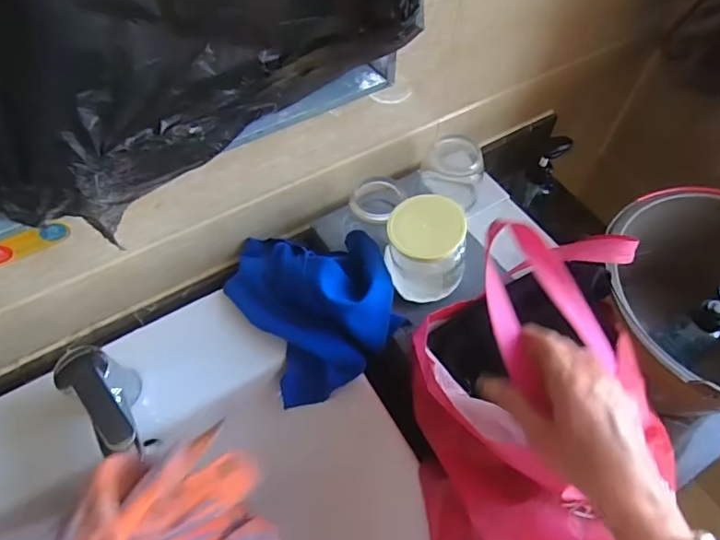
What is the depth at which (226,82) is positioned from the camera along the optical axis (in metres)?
0.45

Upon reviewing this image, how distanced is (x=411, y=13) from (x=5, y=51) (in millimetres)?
294

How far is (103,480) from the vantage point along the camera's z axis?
0.36 m

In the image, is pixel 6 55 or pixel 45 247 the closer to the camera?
pixel 6 55

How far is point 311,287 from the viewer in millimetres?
535

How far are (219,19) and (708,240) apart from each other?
0.68 meters

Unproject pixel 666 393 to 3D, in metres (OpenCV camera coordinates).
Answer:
(0.381, 0.154, 0.635)

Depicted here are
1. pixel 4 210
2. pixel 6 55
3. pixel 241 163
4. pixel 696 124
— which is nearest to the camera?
pixel 6 55

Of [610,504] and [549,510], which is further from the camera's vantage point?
[549,510]

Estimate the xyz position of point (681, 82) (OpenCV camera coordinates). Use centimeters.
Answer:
(42.1, -24.5, 66.8)

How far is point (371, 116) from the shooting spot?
0.62 meters

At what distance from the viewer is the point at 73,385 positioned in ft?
1.45

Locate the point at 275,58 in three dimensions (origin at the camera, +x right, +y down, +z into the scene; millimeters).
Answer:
(-74, -184, 451)

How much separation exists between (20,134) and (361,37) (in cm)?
27.8

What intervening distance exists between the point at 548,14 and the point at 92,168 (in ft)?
1.81

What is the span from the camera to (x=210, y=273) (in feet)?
2.15

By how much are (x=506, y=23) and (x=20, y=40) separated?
1.665 ft

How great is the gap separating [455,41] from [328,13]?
0.21 meters

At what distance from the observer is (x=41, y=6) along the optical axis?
317 millimetres

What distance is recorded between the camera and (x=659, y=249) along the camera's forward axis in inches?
30.17

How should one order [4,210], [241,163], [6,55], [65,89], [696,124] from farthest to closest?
1. [696,124]
2. [241,163]
3. [4,210]
4. [65,89]
5. [6,55]

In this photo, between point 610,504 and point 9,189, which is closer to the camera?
point 610,504

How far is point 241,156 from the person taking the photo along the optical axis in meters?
0.56
